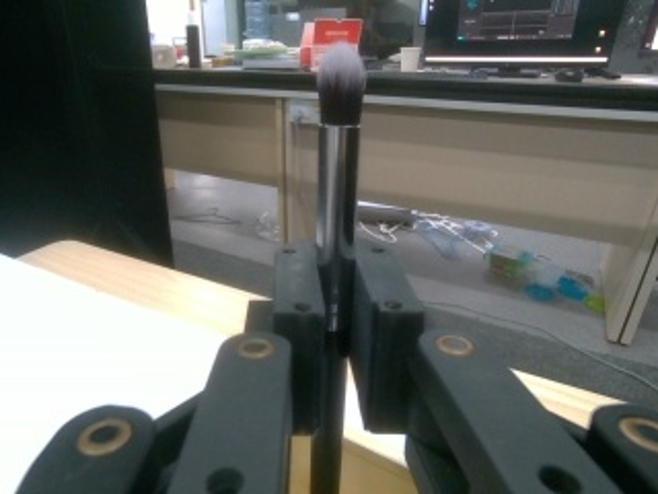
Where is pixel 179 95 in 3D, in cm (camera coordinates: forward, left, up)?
(167.0, 57.4, 58.1)

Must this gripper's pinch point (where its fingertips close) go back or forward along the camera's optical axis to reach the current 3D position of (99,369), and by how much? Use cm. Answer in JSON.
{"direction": "forward", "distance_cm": 21.2}

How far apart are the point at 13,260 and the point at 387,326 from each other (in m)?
0.534

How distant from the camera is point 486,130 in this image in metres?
1.349

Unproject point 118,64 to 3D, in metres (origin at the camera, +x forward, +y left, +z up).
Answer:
(1.155, 0.570, 0.492)

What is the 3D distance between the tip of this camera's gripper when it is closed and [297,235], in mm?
1659

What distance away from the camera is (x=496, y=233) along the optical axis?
2.166 m

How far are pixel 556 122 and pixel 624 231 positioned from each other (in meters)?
0.368

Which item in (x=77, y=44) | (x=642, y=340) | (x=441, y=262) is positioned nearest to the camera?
(x=77, y=44)

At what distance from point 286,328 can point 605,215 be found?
148.1cm

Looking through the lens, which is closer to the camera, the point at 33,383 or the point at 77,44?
the point at 33,383

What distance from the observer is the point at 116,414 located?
5.8 cm

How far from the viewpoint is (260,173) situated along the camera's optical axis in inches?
66.44

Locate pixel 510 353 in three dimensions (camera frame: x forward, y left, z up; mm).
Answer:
(1420, -554, -326)

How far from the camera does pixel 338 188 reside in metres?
0.085

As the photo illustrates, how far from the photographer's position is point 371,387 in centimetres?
8.2

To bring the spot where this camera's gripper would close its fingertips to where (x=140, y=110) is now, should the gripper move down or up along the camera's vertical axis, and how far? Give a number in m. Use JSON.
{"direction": "up", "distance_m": 0.388}

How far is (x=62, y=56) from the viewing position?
116.1 cm

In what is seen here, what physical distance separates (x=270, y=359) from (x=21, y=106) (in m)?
1.417

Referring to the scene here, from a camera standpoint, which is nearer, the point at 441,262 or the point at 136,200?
the point at 136,200

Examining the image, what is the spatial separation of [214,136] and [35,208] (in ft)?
2.273

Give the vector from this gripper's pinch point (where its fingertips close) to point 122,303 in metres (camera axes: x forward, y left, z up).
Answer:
(0.295, 0.195, -0.045)

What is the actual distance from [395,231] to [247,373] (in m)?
2.135

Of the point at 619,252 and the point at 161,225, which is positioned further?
the point at 619,252

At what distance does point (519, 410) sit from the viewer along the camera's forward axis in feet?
0.196

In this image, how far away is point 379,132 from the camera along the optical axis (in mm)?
1466

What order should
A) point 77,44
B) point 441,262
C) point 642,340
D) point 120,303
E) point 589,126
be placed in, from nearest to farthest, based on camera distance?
point 120,303 → point 77,44 → point 589,126 → point 642,340 → point 441,262
